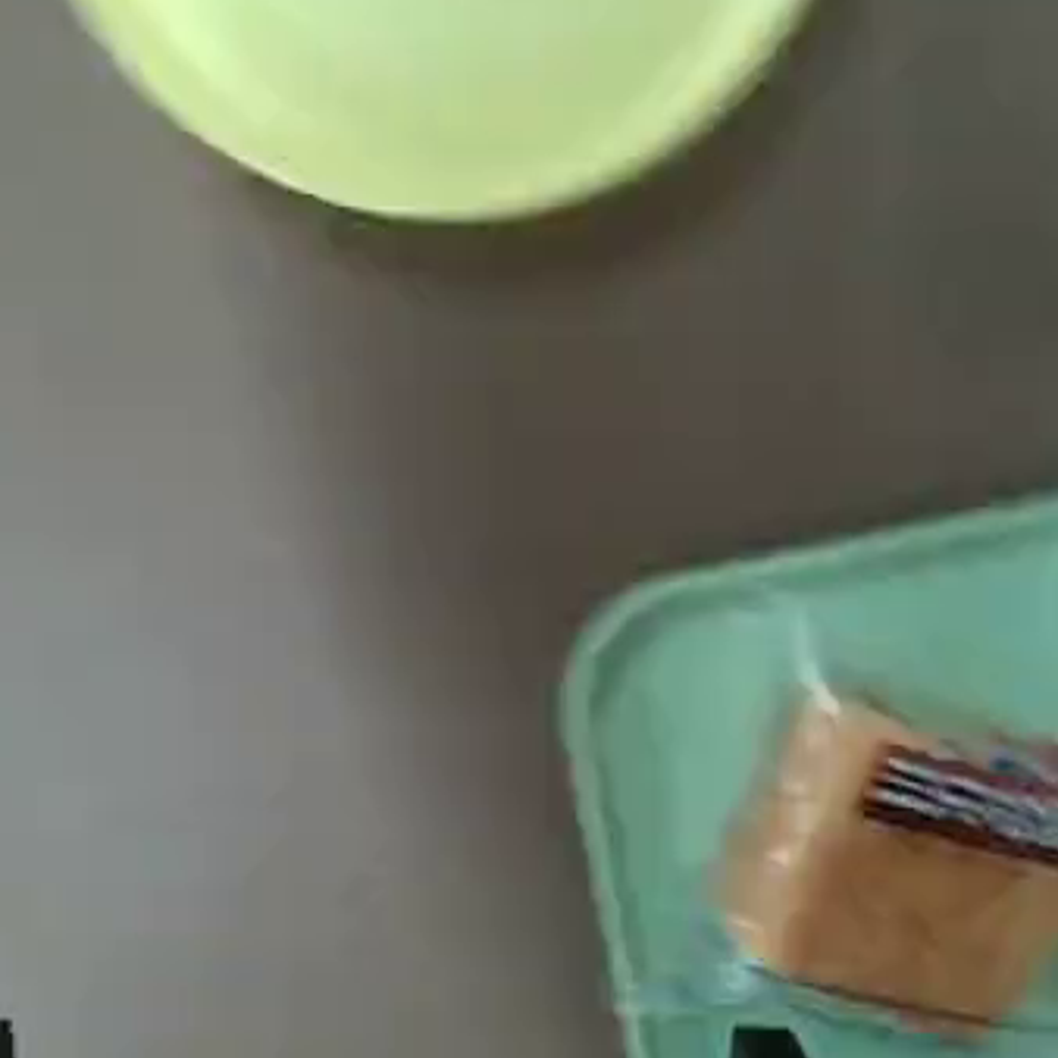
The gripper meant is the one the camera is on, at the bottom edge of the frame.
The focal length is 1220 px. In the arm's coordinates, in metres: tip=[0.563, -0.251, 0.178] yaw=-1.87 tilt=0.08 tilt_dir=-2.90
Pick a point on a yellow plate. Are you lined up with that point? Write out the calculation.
Yellow plate: at (439, 23)
Going straight down, the gripper lands at: (397, 709)
Offset right in the image ≈ 0.012 m
Offset up in the image ≈ 0.172 m
Image right, in the arm's axes = (cos(yaw), sin(yaw)) = (cos(-1.87), sin(-1.87)) = (-0.295, -0.956)
Image up, in the arm's axes = (-sin(yaw), cos(yaw)) = (0.956, -0.295)
Move = offset right × image right + offset up × image up = 0.012 × (-0.295, -0.956) + 0.172 × (0.956, -0.295) = (0.161, -0.062) m
Goal = tip + move = (0.563, -0.251) + (0.161, -0.062) = (0.724, -0.313) m
Length of the move = √(0.161² + (-0.062)²) = 0.173 m
Lined up (within 0.02 m)? 0.173 ≥ 0.02, so no
